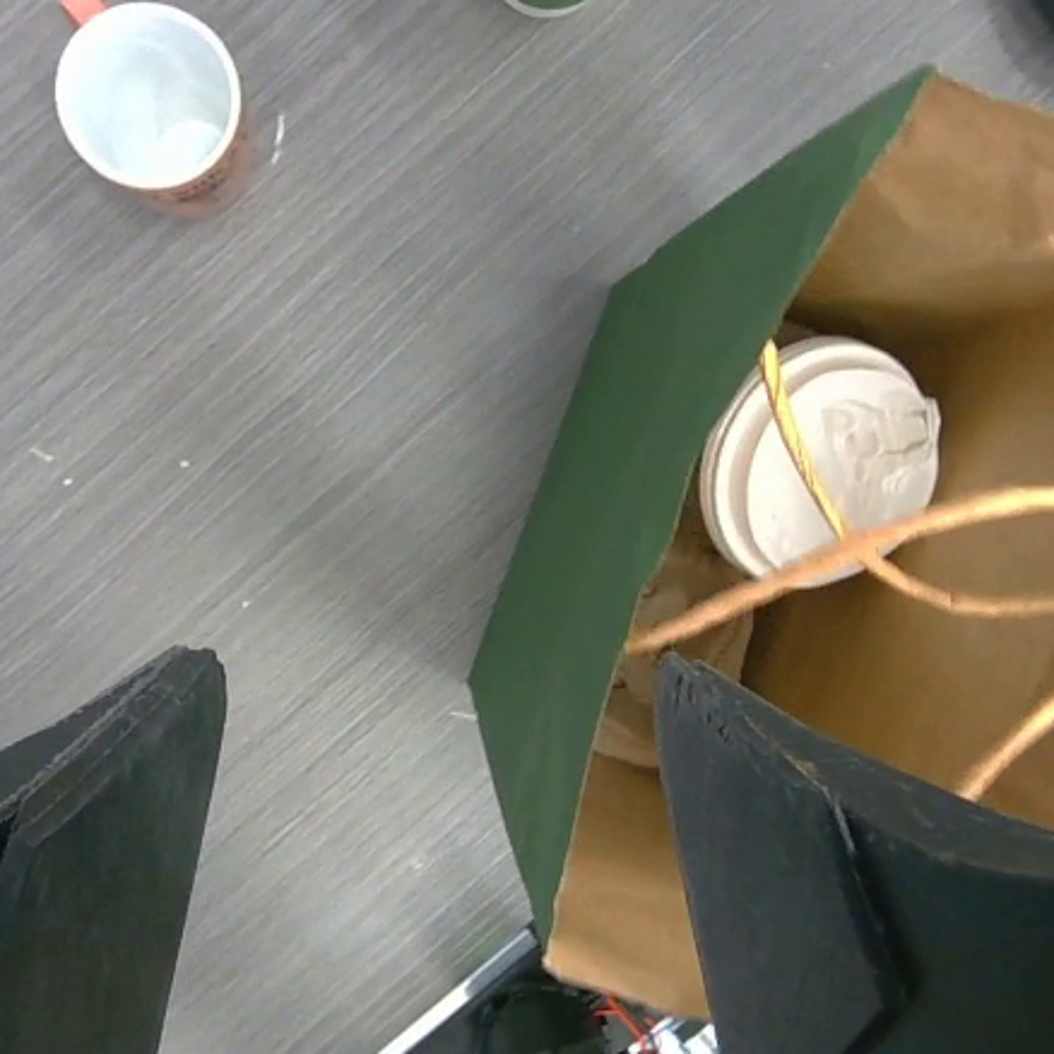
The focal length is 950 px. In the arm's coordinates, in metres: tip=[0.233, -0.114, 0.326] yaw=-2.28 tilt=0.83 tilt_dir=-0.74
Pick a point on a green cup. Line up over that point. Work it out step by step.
Green cup: at (559, 1)
Spot straight below the gripper: (418, 555)
Error right in the image ≈ 0.063 m
Error up in the image ≈ 0.253 m
Image right, in the arm's axes = (cos(yaw), sin(yaw)) = (cos(-2.28), sin(-2.28)) = (-0.651, -0.759)
Image up, in the arm's axes = (-sin(yaw), cos(yaw)) = (0.759, -0.651)
Move = error right · image right + error up · image up = 0.063 · (-0.651, -0.759) + 0.253 · (0.759, -0.651) = (0.151, -0.213) m
Target = tip + move = (0.233, -0.114) + (0.151, -0.213) = (0.384, -0.327) m
Distance to move = √(0.151² + (-0.213)²) = 0.261 m
Lined up before the move (within 0.02 m)? 0.261 ≥ 0.02, so no
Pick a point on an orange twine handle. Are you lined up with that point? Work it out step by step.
Orange twine handle: at (682, 626)
Spot straight below the gripper: (418, 555)
Error right in the image ≈ 0.055 m
Error up in the image ≈ -0.001 m
Image right, in the arm's axes = (cos(yaw), sin(yaw)) = (cos(-2.28), sin(-2.28)) = (-0.651, -0.759)
Image up, in the arm's axes = (-sin(yaw), cos(yaw)) = (0.759, -0.651)
Move = error right · image right + error up · image up = 0.055 · (-0.651, -0.759) + (-0.001) · (0.759, -0.651) = (-0.037, -0.041) m
Target = tip + move = (0.233, -0.114) + (-0.037, -0.041) = (0.196, -0.155) m
Distance to move = √((-0.037)² + (-0.041)²) = 0.055 m
Lined up (within 0.02 m)? 0.055 ≥ 0.02, so no
